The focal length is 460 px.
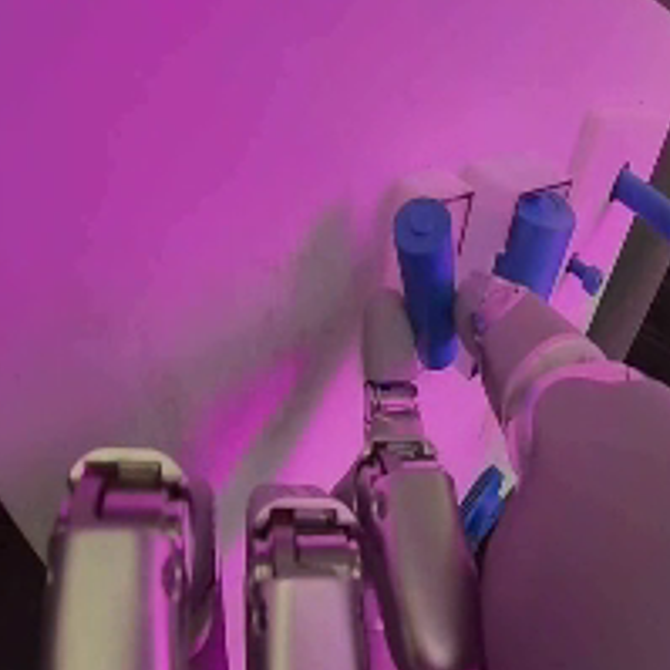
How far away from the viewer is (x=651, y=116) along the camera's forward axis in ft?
0.737

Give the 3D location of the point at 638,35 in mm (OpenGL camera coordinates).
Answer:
(132, 124, -171)

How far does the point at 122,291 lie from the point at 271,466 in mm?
71

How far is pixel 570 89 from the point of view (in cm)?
15.7

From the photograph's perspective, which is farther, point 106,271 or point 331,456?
point 331,456

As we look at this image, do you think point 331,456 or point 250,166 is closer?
point 250,166

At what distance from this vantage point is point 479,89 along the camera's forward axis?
0.128m

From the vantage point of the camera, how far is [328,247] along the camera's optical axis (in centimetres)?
12.0

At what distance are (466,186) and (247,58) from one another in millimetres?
71

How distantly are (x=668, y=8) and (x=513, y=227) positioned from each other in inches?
6.55

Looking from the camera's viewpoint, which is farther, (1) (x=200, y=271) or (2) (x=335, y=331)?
(2) (x=335, y=331)

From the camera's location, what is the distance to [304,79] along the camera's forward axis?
0.094m

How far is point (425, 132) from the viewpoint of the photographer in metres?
0.123

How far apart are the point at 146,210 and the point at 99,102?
0.062 ft

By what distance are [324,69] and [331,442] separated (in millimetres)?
100

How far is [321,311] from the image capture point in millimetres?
129

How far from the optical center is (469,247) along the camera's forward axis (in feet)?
0.452

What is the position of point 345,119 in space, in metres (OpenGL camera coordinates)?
(0.001, 0.040, -0.105)

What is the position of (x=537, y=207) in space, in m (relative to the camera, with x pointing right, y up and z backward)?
(0.064, 0.036, -0.139)

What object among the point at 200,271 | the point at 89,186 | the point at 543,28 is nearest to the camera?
the point at 89,186

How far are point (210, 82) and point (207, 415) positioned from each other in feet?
0.209

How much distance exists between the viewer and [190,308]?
10.1cm

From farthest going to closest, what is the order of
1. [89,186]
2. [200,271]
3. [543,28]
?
[543,28] > [200,271] > [89,186]
